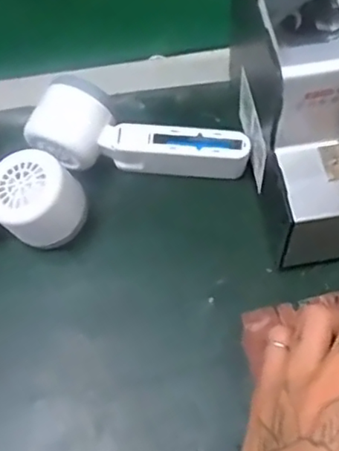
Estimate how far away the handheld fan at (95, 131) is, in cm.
43.4
